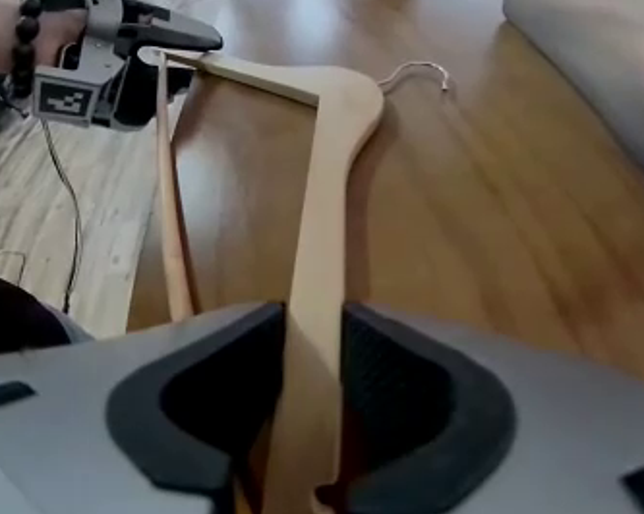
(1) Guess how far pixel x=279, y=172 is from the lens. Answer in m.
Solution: Around 0.17 m
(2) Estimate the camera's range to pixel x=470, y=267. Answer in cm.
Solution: Around 14 cm
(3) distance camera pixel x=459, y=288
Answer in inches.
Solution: Around 5 in
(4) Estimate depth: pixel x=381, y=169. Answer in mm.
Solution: Around 167 mm
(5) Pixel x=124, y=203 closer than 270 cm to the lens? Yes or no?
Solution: Yes
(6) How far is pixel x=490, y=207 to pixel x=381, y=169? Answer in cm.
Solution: Around 7 cm
